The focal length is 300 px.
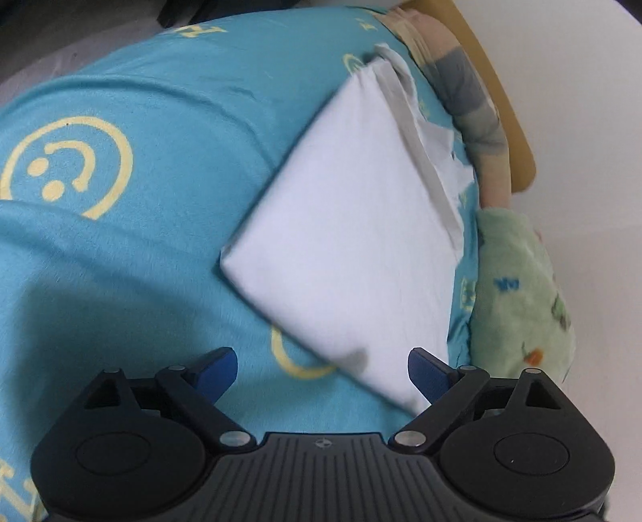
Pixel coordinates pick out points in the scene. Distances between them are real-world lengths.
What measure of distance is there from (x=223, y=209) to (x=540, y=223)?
4.669ft

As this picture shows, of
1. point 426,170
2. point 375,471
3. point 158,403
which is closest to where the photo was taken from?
point 375,471

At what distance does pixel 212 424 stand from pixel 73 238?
99 millimetres

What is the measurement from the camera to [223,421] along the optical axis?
6.7cm

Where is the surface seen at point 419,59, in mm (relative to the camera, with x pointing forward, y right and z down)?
(506, 211, -489)

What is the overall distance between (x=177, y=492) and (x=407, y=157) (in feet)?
1.054

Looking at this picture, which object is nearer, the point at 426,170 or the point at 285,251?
the point at 285,251

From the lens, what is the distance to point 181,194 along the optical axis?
13.6 cm

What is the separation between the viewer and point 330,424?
0.613 feet

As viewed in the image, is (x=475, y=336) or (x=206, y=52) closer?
(x=206, y=52)

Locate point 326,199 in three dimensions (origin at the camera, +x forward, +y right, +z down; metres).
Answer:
(0.192, 0.001, -0.053)

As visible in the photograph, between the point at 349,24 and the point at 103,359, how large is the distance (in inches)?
20.12

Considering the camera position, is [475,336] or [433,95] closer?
[475,336]

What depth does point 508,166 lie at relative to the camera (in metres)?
0.684

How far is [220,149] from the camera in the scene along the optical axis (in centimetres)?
15.6

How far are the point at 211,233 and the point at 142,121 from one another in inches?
2.98

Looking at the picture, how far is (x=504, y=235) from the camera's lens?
501mm

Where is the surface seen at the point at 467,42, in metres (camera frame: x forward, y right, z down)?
(0.650, 0.460, -0.763)

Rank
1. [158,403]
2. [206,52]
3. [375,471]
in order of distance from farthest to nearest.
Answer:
[206,52]
[158,403]
[375,471]

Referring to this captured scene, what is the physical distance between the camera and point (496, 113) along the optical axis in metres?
0.643

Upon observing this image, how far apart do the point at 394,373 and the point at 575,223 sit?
4.546ft

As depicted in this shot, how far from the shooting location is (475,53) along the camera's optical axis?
67.3 cm

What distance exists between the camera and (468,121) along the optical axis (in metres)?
0.602
